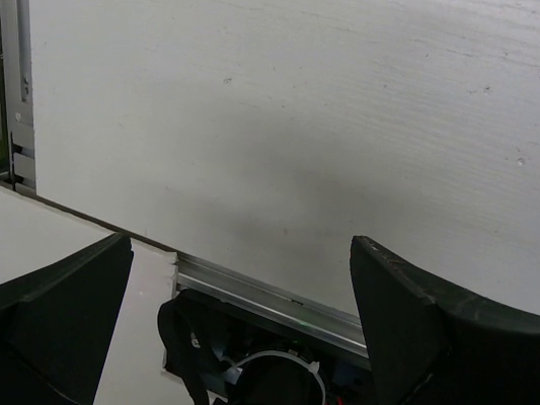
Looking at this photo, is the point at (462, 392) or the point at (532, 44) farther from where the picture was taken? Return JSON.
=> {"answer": "point at (532, 44)"}
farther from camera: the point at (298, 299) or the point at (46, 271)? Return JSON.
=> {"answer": "point at (298, 299)"}
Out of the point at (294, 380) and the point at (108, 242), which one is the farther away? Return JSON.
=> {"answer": "point at (294, 380)"}
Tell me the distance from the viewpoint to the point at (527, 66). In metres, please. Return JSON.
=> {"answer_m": 0.198}
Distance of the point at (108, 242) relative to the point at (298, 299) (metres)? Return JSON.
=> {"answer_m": 0.188}
